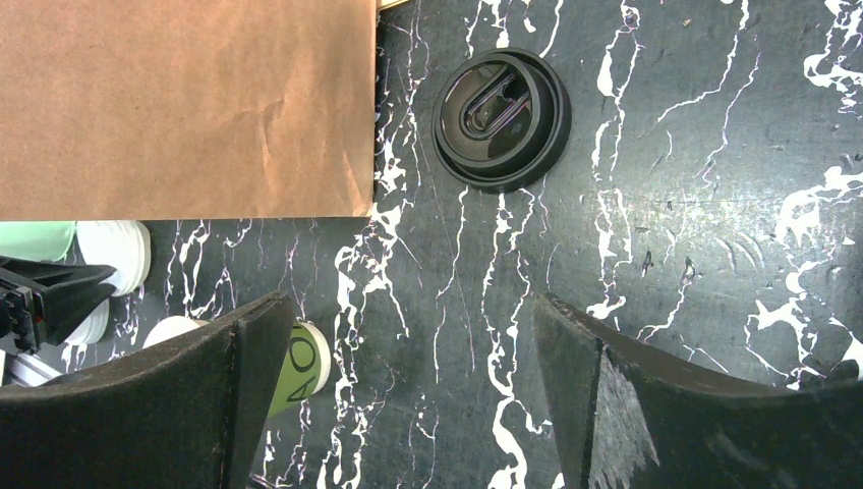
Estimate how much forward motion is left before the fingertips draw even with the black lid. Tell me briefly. 6.1 inches from the fingertips.
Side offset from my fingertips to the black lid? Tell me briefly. 2.1 inches to the right, roughly.
